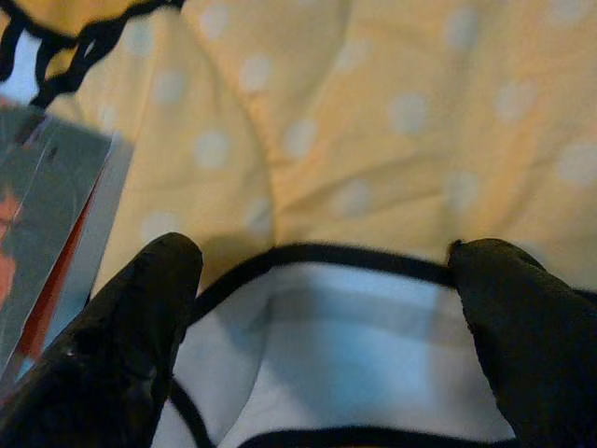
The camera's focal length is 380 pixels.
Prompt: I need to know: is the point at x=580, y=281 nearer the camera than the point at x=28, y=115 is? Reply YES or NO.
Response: YES

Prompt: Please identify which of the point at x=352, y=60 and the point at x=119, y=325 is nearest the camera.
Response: the point at x=119, y=325

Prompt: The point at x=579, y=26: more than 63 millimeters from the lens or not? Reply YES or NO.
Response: YES

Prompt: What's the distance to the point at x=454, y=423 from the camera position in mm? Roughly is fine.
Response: 93 millimeters

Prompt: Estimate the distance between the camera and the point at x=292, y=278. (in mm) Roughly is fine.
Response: 107 millimeters

